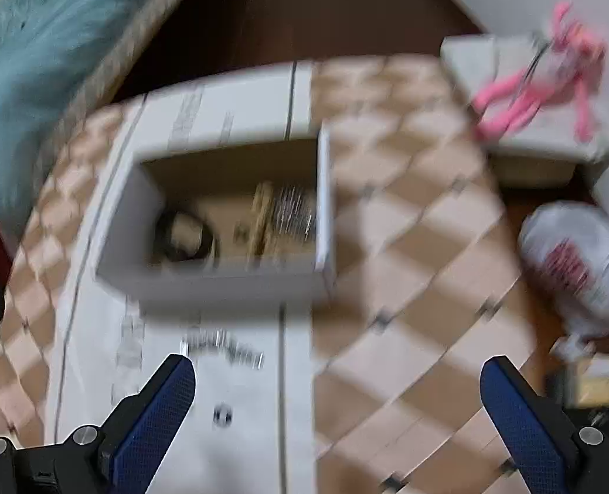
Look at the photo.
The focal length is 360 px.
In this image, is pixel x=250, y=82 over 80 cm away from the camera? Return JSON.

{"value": false}

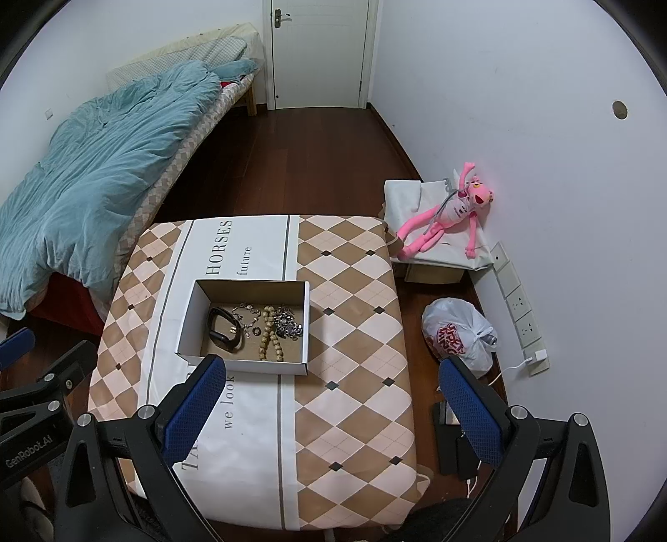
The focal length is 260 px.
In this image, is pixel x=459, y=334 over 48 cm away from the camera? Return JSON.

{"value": true}

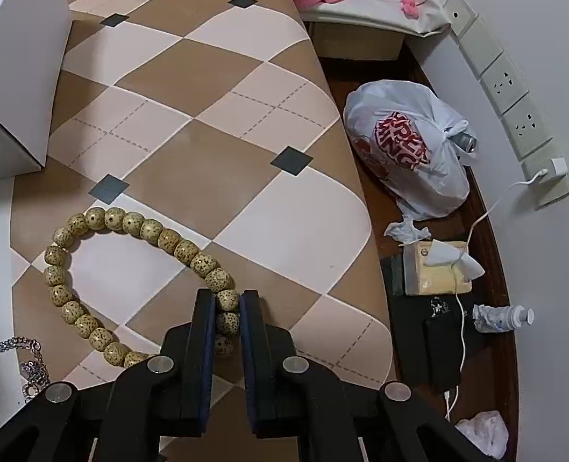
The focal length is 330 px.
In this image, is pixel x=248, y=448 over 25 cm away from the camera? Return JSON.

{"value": false}

